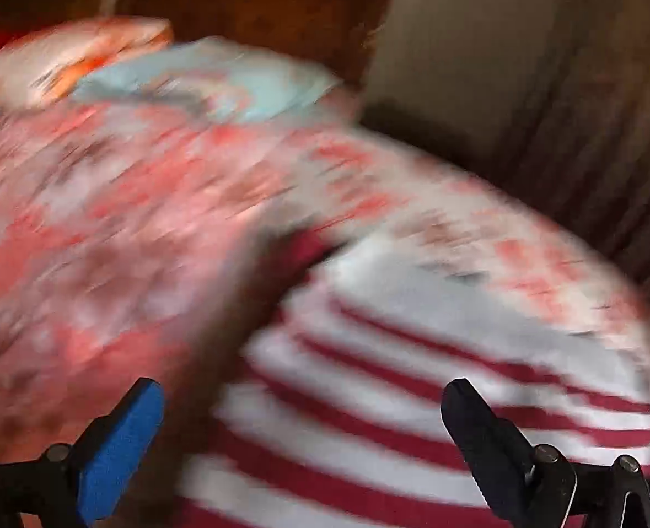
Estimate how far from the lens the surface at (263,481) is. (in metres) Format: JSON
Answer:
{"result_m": 0.105}
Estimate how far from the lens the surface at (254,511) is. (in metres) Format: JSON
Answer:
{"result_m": 0.097}
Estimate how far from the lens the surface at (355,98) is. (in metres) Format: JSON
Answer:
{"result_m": 1.418}
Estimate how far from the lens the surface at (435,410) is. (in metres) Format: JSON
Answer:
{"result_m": 0.147}
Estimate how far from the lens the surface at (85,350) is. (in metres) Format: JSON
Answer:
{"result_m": 0.129}
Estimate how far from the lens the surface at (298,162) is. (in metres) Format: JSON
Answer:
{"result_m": 0.315}
